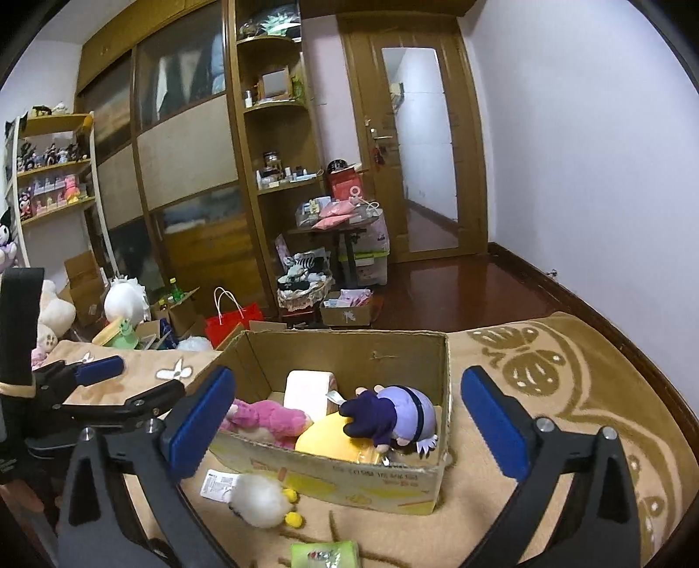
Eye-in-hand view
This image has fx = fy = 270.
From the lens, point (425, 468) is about 129mm away.
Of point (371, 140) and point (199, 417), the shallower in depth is point (199, 417).
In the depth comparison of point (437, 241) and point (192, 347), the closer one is point (192, 347).
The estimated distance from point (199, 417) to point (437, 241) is 2083mm.
